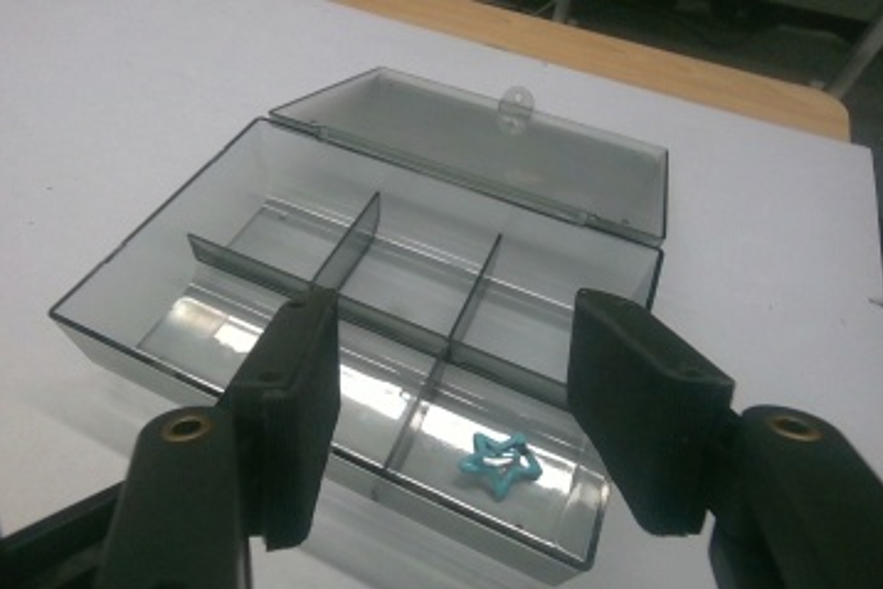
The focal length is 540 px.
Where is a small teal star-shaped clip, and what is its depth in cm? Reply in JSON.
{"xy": [496, 462], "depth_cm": 19.3}
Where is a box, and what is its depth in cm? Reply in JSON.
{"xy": [415, 195], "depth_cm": 24.0}
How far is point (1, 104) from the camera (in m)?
0.316
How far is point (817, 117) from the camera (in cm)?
36.6
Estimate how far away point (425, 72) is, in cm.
35.0
